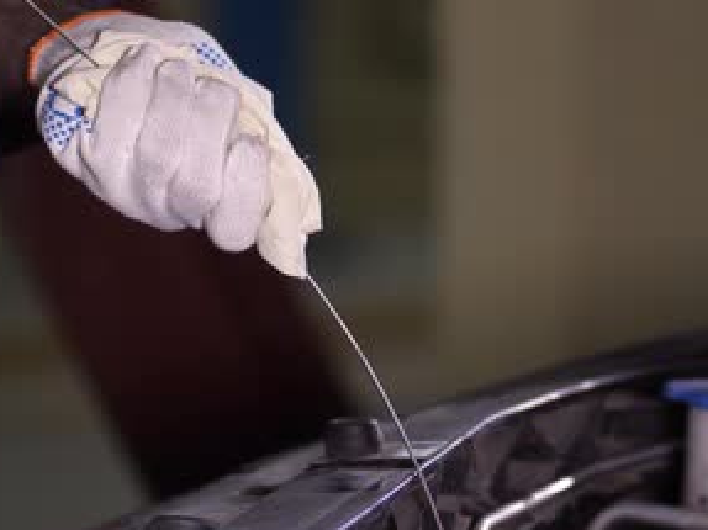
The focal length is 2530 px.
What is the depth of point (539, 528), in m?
1.34
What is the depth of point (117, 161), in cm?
124.1
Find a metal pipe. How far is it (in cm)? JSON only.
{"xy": [529, 509], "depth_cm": 132.0}
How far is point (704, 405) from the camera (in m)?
1.39
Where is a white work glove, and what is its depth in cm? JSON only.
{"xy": [173, 134], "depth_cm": 122.6}
